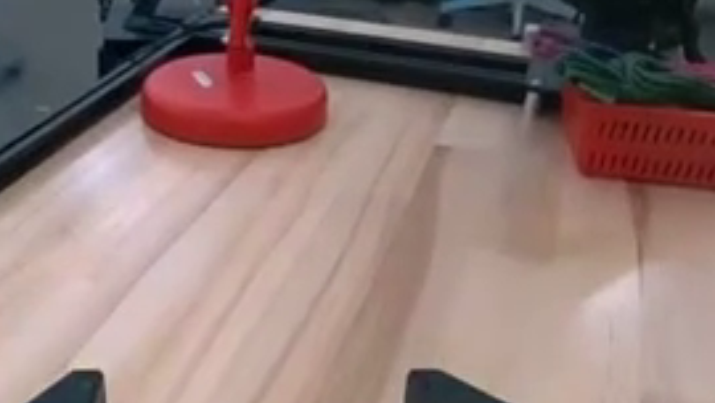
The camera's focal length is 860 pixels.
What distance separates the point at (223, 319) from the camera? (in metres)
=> 0.44 metres from the camera.
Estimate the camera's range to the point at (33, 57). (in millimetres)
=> About 3311 millimetres.
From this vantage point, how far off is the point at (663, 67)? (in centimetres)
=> Roughly 64 centimetres from the viewpoint.
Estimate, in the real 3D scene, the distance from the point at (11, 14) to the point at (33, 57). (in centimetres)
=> That's roughly 62 centimetres.
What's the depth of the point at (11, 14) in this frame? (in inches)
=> The camera is 149 inches from the point at (11, 14).
